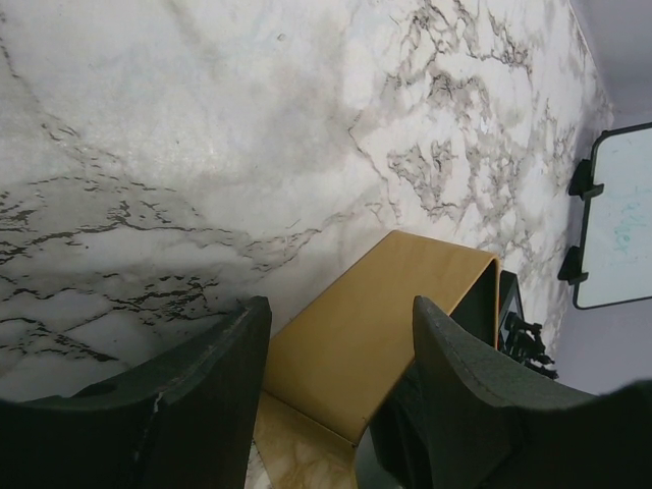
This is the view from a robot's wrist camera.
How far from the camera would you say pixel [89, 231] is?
10.6cm.
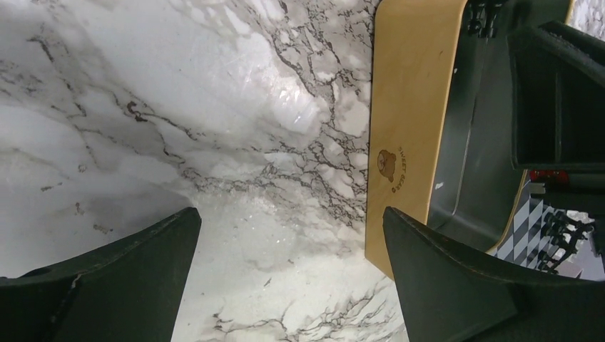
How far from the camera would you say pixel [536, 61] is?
17.2cm.
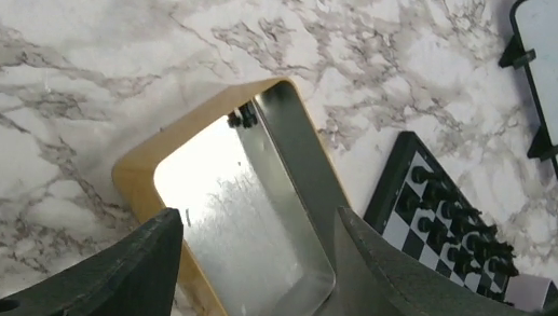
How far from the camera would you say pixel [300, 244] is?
36.5cm.
